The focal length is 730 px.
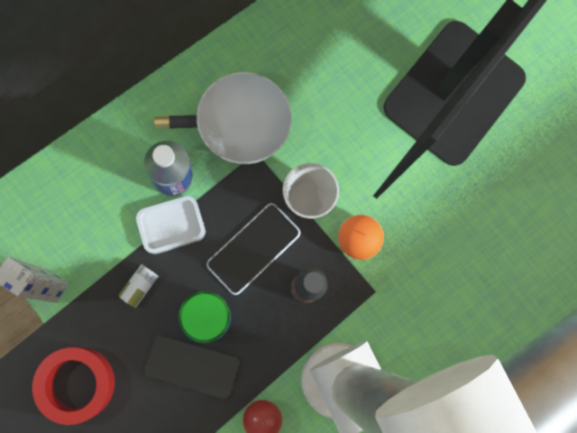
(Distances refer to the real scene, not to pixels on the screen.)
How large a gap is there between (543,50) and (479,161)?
235 mm

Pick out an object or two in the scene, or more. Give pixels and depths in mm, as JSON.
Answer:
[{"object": "cup", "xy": [311, 190], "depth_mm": 1204}, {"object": "tray", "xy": [170, 225], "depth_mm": 1181}, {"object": "bottle", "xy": [308, 285], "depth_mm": 1047}]

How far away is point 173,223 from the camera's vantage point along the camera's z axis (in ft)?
3.878

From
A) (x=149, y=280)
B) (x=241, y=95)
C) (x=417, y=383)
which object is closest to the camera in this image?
(x=417, y=383)

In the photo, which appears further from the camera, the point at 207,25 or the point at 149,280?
the point at 207,25

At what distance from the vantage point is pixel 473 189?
4.027 feet

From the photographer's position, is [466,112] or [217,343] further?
[466,112]

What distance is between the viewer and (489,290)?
120.2 cm

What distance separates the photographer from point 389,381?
68.2cm

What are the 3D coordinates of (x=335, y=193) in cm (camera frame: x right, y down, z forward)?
(7.4, -3.6, 113.9)

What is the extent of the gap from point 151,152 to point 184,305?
233 millimetres

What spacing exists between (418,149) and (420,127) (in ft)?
1.451

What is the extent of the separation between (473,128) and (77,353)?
736 millimetres

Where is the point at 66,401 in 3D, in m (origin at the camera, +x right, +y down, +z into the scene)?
(-0.345, 0.287, 1.131)

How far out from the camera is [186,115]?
3.927 ft

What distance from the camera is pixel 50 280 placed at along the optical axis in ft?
3.428

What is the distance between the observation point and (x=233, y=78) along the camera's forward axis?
3.885 ft

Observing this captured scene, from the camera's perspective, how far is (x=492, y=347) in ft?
3.897
